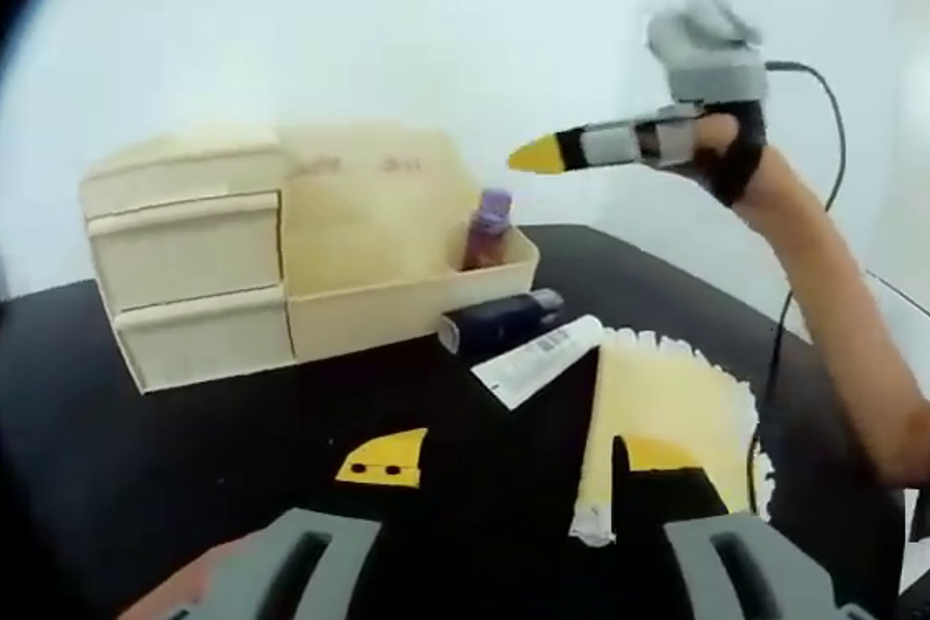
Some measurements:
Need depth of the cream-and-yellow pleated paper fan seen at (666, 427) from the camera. Roughly 21 centimetres
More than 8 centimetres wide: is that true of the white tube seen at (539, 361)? No
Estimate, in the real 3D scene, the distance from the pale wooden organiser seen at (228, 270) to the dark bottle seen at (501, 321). Roughly 20 centimetres
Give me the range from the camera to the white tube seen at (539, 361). Roughly 25 centimetres
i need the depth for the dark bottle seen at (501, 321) Roughly 27 centimetres
